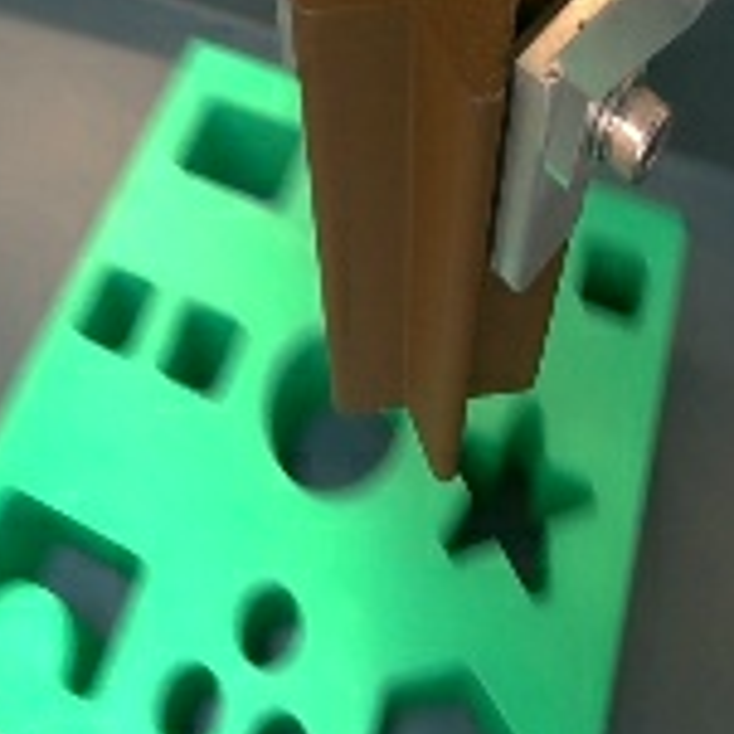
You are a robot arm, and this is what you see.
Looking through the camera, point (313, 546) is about 26.7 cm away.
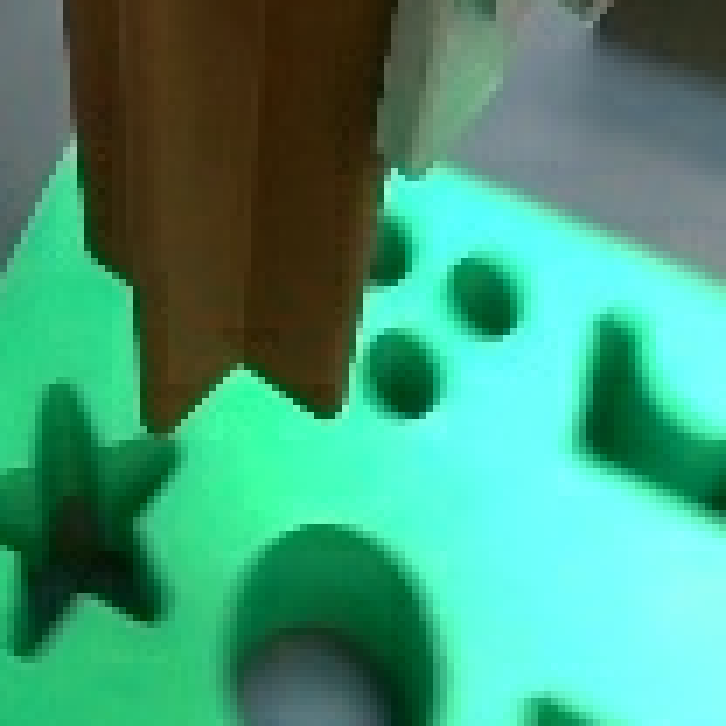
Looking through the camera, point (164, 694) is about 25.5 cm away.
